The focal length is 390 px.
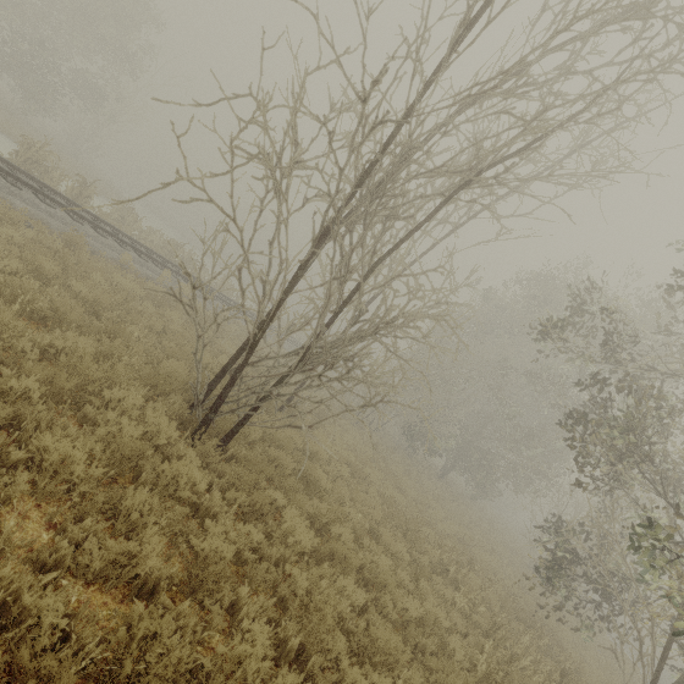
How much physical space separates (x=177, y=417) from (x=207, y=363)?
455 cm

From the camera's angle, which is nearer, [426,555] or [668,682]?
[426,555]

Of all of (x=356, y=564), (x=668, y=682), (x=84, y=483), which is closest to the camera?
(x=84, y=483)

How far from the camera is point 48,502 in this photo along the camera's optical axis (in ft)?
13.7

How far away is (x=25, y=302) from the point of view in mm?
6418

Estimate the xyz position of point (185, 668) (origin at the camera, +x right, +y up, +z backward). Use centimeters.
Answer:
(-137, -288, -340)

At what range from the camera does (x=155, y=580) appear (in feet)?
12.8

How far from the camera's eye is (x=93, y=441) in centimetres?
471

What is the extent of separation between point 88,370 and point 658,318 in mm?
14075

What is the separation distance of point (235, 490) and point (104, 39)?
3392cm

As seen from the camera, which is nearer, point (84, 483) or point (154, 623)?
point (154, 623)

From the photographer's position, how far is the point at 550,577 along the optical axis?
10.4 metres

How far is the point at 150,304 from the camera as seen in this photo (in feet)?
39.3

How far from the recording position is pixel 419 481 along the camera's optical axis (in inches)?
831

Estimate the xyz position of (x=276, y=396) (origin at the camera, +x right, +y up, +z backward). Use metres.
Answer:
(-1.19, -1.03, -7.29)

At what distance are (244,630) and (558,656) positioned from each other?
12.1 meters

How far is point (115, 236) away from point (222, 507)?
13.1m

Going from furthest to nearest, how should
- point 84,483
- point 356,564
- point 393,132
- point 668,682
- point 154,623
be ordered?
point 668,682 > point 356,564 > point 393,132 > point 84,483 > point 154,623

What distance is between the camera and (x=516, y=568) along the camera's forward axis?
59.6ft

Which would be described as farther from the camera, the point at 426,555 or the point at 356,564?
the point at 426,555

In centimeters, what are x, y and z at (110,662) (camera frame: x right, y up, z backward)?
(-171, -239, -290)

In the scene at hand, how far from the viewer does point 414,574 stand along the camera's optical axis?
8.33 metres
